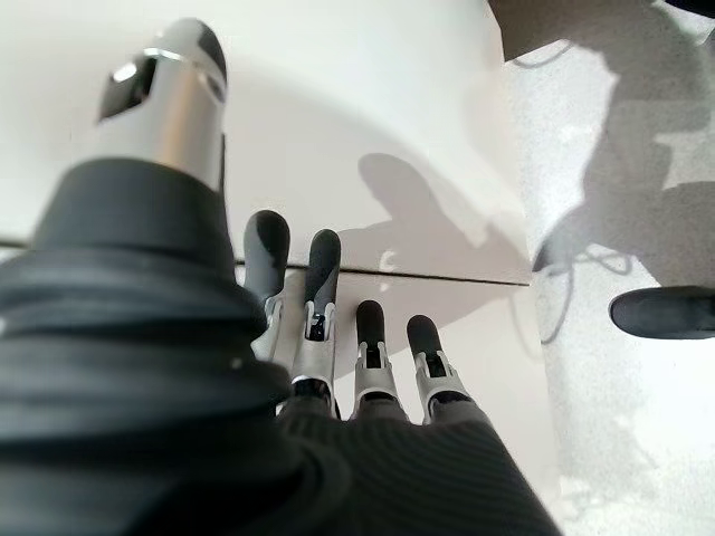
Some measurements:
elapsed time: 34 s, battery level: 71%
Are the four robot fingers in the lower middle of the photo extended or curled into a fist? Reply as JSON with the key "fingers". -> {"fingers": "extended"}
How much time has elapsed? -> The elapsed time is 34 s.
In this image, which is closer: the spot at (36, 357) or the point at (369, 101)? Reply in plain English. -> It looks like the spot at (36, 357) is nearer.
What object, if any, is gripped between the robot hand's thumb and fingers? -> No object is gripped between the thumb and fingers.
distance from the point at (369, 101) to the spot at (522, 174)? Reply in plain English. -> It's about 46.2 cm.
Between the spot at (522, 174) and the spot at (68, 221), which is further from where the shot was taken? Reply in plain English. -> Looks like the spot at (522, 174).
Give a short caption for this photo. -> Robot hand over a white surface
